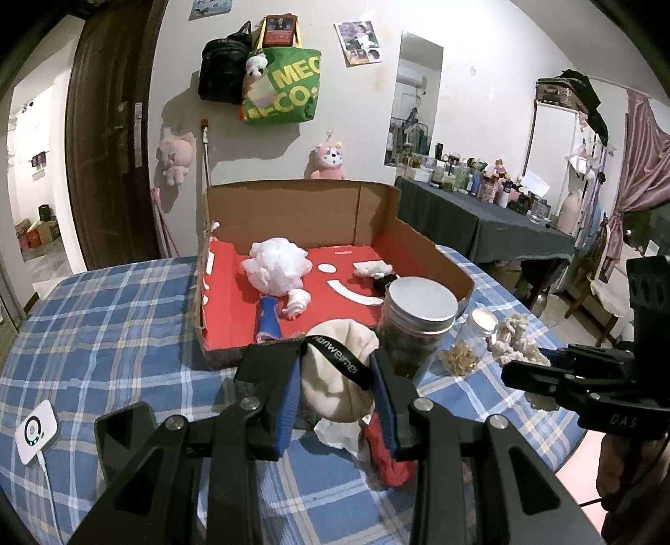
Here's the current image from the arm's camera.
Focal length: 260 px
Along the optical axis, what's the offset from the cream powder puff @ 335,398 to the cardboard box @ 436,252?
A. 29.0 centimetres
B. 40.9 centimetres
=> A.
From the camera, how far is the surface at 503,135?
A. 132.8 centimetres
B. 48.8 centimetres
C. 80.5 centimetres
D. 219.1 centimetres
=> A.
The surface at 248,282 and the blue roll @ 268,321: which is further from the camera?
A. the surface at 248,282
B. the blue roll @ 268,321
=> A.
